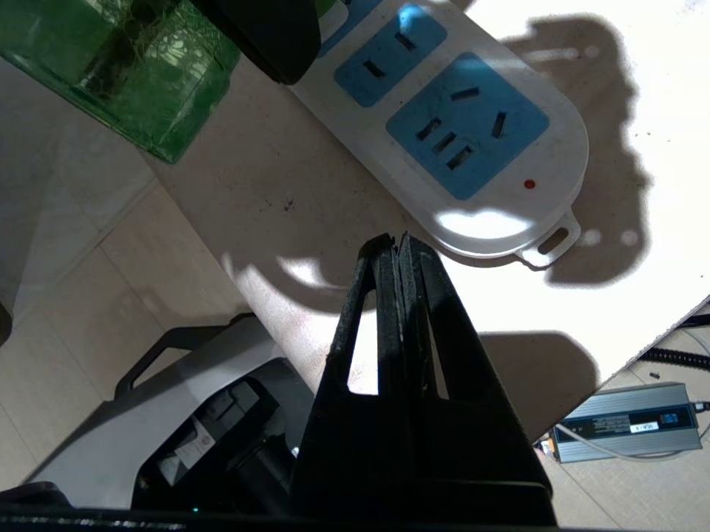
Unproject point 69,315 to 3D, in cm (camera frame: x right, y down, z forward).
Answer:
(-66.7, 11.5, 108.4)

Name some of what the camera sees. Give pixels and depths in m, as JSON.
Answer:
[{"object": "grey power adapter", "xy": [626, 433], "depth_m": 0.788}]

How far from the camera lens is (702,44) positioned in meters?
0.161

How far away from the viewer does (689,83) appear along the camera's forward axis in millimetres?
159

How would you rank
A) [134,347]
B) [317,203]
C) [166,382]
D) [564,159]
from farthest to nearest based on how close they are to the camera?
[134,347]
[166,382]
[317,203]
[564,159]

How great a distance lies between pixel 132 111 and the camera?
0.107 meters

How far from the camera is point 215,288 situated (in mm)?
1003

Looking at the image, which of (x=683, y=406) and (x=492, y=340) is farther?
(x=683, y=406)

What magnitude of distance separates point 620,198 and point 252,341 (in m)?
0.603

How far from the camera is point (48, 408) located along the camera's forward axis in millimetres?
1048

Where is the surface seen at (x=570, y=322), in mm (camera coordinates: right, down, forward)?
(69, 18, 151)

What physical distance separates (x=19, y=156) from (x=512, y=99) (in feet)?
4.775

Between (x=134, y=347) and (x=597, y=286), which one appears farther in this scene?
(x=134, y=347)

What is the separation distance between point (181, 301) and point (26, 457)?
0.501m

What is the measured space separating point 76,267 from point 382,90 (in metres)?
1.169

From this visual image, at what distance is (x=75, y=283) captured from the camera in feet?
3.603

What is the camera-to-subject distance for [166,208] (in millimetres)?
1084

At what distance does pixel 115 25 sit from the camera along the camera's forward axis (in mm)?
99
